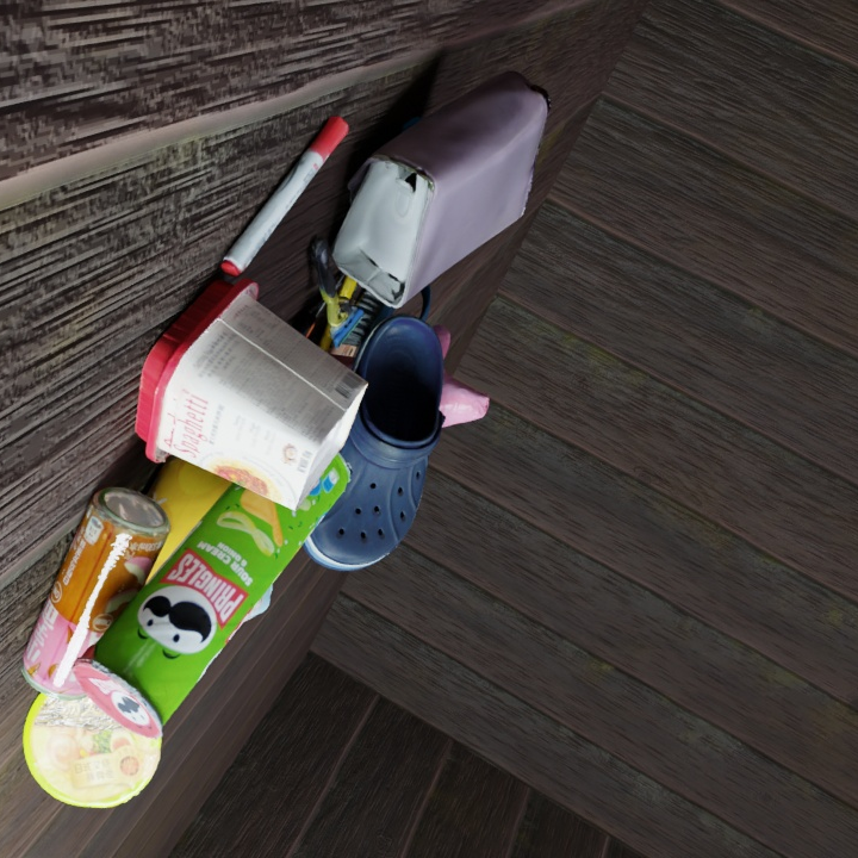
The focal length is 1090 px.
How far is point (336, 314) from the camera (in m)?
1.09
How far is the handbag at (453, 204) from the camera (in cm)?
95.9
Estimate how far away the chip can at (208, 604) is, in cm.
75.1
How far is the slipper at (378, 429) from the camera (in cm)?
100.4
